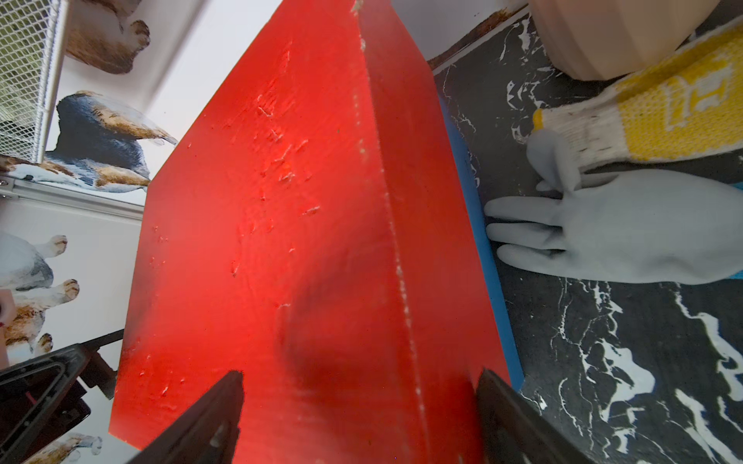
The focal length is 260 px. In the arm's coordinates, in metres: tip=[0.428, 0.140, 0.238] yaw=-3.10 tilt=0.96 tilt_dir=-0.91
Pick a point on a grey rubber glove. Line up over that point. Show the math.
Grey rubber glove: pixel (623, 236)
Spot straight below the gripper: (363, 382)
Gap right in the picture ≈ 0.098 m
Gap up in the picture ≈ 0.077 m
Picture right, in the arm's axes = (cos(yaw), sin(yaw)) = (cos(-3.10), sin(-3.10)) = (-0.999, -0.042)
Picture up, in the arm's axes = (-sin(yaw), cos(yaw)) = (0.042, -0.999)
Move = gap right × picture right + gap up × picture up = 0.098 × (-0.999, -0.042) + 0.077 × (0.042, -0.999) = (-0.095, -0.081) m
Goal = tip + move = (0.428, 0.140) + (-0.095, -0.081) = (0.333, 0.059) m
Length of the move = √((-0.095)² + (-0.081)²) = 0.125 m
Lined up before the move (within 0.02 m)? 0.125 ≥ 0.02, so no
